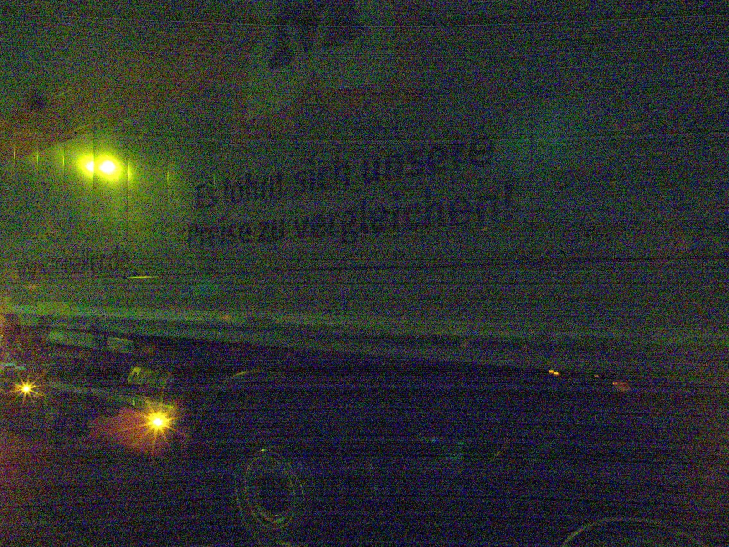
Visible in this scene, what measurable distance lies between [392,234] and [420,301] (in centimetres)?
35

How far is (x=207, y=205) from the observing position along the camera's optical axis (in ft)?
7.42

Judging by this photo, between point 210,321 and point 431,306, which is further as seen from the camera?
point 210,321

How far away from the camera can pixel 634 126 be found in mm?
1244

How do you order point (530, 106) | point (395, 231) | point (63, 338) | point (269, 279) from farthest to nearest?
point (63, 338)
point (269, 279)
point (395, 231)
point (530, 106)

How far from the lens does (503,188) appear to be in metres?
1.58

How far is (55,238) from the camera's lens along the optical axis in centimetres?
331

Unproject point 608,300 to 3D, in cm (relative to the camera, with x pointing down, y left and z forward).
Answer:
(7, -69, 124)

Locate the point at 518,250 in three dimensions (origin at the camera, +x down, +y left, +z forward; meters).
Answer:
(-0.07, -0.47, 1.34)

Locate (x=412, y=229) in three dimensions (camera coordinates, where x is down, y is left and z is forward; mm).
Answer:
(-150, -176, 1615)

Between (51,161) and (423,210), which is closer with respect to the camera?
(423,210)

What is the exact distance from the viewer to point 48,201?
3.36 metres

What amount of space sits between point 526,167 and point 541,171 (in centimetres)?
4

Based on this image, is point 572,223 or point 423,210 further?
point 423,210

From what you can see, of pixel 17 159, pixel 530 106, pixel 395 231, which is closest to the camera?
pixel 530 106

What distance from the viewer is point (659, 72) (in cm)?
119

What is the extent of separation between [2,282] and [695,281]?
474cm

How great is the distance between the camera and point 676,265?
119 centimetres

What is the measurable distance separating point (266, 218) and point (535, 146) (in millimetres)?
1269

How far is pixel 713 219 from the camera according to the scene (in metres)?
1.24

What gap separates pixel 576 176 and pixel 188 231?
6.14 ft

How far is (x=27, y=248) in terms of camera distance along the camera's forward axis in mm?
3518

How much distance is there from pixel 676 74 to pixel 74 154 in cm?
350
